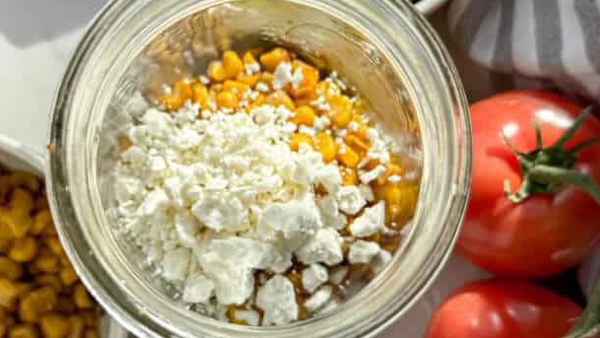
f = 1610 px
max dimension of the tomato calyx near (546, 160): 3.4 cm
